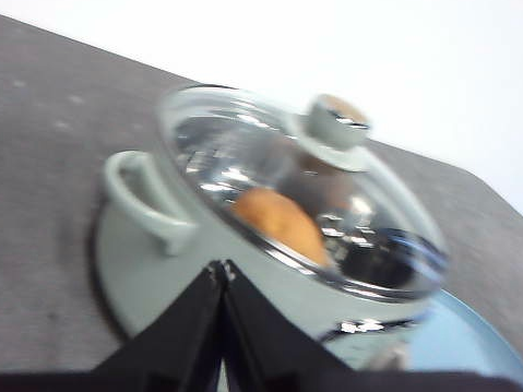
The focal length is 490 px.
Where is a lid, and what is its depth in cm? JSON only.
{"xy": [383, 238], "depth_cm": 42.4}
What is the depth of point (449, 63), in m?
0.962
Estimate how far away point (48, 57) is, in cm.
67.6
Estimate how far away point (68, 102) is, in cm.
59.8
